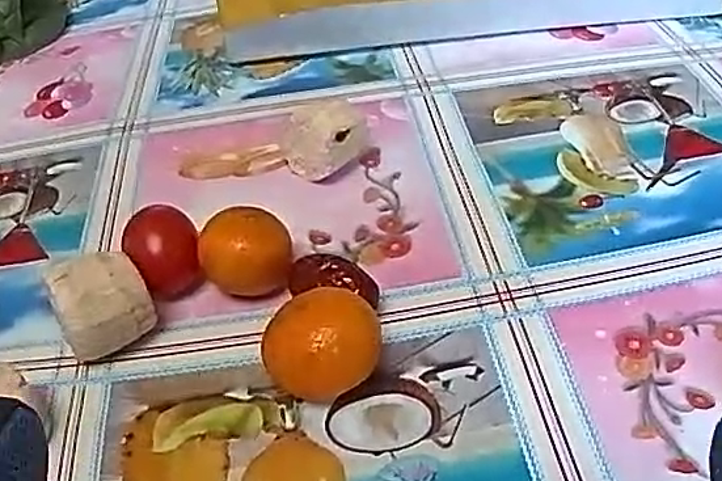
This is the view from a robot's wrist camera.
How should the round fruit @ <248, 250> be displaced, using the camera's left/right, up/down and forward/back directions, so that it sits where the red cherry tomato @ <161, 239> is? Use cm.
3.2 cm left / 0.3 cm up / 0.6 cm forward
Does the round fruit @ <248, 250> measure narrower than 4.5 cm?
yes
